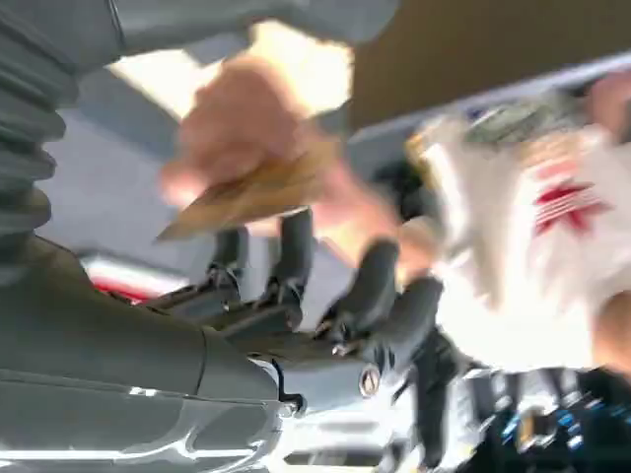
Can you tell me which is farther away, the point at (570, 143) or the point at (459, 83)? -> the point at (570, 143)
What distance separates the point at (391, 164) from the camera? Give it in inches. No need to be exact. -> 84 inches
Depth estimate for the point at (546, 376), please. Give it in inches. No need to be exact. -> 145 inches
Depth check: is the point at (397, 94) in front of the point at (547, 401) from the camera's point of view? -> yep
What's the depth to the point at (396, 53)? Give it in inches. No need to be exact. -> 7 inches
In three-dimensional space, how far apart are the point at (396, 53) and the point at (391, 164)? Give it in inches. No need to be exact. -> 79 inches
